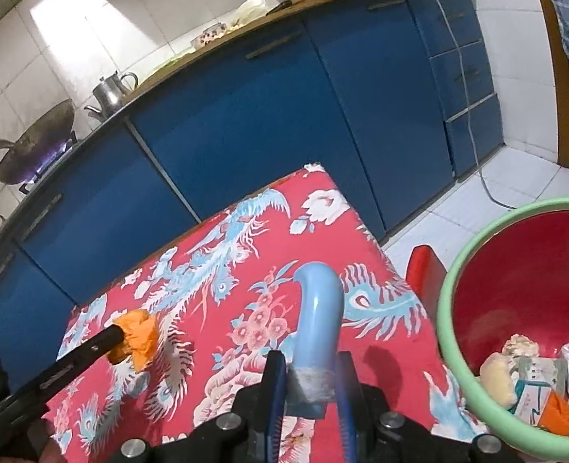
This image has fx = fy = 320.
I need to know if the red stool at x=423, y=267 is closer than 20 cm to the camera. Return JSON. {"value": false}
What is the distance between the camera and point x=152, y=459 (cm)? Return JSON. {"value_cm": 6}
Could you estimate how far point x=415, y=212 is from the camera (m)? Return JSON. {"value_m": 1.07}
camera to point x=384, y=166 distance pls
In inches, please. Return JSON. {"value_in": 37}
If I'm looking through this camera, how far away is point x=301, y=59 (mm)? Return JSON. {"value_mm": 700}
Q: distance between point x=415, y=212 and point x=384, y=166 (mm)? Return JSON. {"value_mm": 249}
